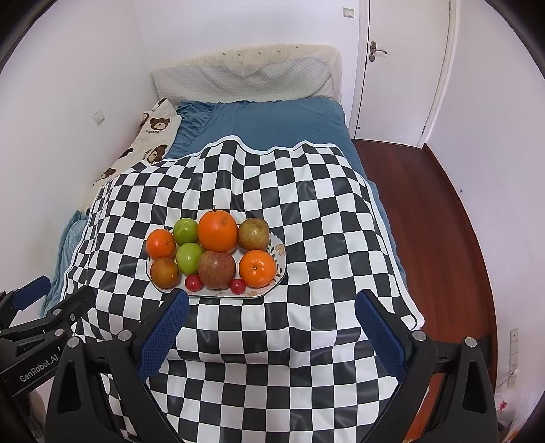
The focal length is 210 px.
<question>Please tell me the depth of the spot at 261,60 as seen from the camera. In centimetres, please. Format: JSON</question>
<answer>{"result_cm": 112.7}</answer>
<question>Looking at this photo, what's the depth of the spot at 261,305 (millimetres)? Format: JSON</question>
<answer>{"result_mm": 313}</answer>
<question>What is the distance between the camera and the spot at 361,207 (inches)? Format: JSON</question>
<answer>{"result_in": 15.3}</answer>
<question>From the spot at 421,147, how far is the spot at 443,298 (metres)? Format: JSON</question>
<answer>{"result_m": 1.606}</answer>
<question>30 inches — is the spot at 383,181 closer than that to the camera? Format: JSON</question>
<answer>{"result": false}</answer>
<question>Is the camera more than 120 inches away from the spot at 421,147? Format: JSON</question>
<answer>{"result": false}</answer>
